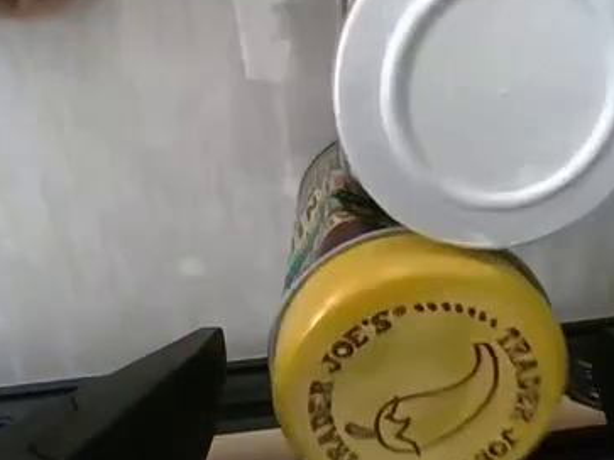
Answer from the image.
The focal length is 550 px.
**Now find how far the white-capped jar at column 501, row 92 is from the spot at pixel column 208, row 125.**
12.1 cm

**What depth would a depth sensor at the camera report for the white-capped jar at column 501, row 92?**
8.1 cm

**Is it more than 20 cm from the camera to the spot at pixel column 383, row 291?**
no

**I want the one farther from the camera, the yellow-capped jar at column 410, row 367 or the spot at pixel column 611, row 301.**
the spot at pixel column 611, row 301

